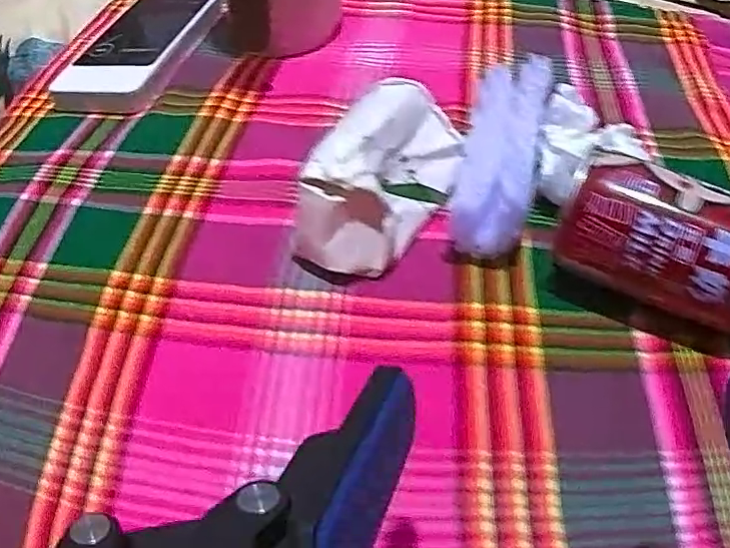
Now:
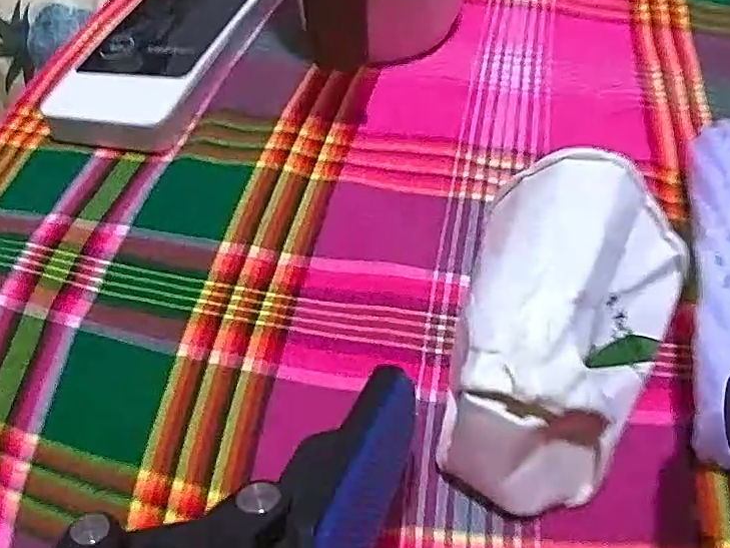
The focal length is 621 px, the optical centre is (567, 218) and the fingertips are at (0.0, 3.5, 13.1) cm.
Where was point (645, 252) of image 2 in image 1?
[433, 137]
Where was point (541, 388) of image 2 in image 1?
[339, 174]
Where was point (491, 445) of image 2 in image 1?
[313, 218]
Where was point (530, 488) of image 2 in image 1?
[342, 253]
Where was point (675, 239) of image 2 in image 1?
[457, 134]
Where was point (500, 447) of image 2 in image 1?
[318, 218]
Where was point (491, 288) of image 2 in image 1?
[324, 141]
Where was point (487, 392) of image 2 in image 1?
[309, 179]
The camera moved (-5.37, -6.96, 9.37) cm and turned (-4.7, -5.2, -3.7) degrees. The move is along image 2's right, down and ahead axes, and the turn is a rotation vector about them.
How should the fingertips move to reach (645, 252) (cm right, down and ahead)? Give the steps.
Match in image 1: (433, 137)
Lens distortion: small
Without the rotation = (433, 137) rotated by (4.7, 5.2, 3.7) degrees = (497, 79)
Shift in y = 79 - 252 = -173 px
Pixels from centre = 79 - 218 = -139 px
Depth = (focal length * move down - pixels from centre * move ahead) / shift = (621 * (-6.96) - (-139) * 9.37) / (-173) = (-4322.16 - (-1302.43)) / (-173) = -3019.73 / (-173) = 17.5 cm
Right of the camera = (x - centre x) * depth / focal length = (645 - 567) * 17.5 / 621 = 2.2 cm
Down from the camera = (y - centre y) * depth / focal length = (252 - 218) * 17.5 / 621 = 1.0 cm
From the fingertips = (right, down, depth) - fingertips = (2.2, 1.0, 17.5) - (0.0, 3.5, 13.1) = (2.2, -2.5, 4.4) cm
Would closing now pinch that exact spot? no
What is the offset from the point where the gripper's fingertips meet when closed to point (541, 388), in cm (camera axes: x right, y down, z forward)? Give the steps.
Match in image 1: (339, 174)
Lens distortion: small
Without the rotation = (339, 174) rotated by (4.7, 5.2, 3.7) degrees = (404, 112)
Shift in y = 112 - 388 = -276 px
Pixels from centre = 112 - 218 = -106 px
Depth = (focal length * move down - pixels from centre * move ahead) / shift = (621 * (-6.96) - (-106) * 9.37) / (-276) = (-4322.16 - (-993.22)) / (-276) = -3328.94 / (-276) = 12.1 cm
Right of the camera = (x - centre x) * depth / focal length = (541 - 567) * 12.1 / 621 = -0.5 cm
Down from the camera = (y - centre y) * depth / focal length = (388 - 218) * 12.1 / 621 = 3.3 cm
From the fingertips = (right, down, depth) - fingertips = (-0.5, 3.3, 12.1) - (0.0, 3.5, 13.1) = (-0.5, -0.2, -1.0) cm
Would closing now pinch that exact spot? yes
